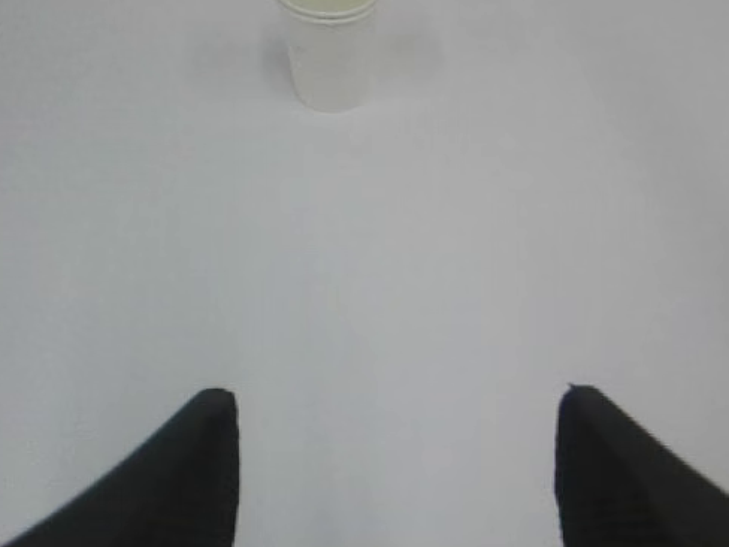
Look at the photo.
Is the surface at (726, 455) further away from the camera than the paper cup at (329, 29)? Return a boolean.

False

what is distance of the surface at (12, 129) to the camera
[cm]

50.3 cm.

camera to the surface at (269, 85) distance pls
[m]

0.530 m.

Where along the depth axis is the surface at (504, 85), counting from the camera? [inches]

20.9 in.

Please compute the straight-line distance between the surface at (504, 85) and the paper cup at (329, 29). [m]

0.150 m.

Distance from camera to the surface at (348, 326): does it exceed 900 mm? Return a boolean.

False

